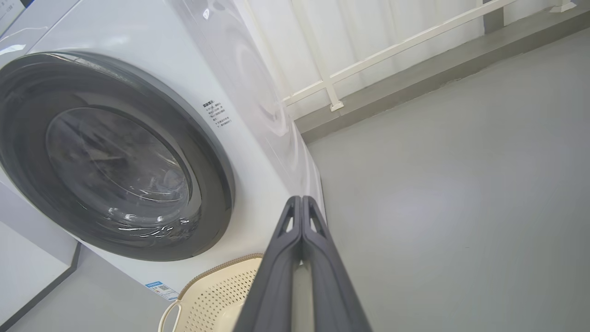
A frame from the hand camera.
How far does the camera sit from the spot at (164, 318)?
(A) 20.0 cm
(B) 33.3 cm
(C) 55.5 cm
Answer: C
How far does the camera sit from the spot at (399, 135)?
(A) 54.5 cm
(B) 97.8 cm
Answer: B
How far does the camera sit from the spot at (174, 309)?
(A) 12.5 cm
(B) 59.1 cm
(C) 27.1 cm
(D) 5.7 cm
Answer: B
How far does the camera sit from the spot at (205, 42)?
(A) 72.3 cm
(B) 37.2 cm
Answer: B
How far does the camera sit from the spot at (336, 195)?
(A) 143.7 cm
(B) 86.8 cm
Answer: B
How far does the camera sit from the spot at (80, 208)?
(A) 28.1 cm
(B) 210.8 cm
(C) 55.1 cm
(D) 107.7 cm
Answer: C
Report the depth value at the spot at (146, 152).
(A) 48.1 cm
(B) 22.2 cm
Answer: A
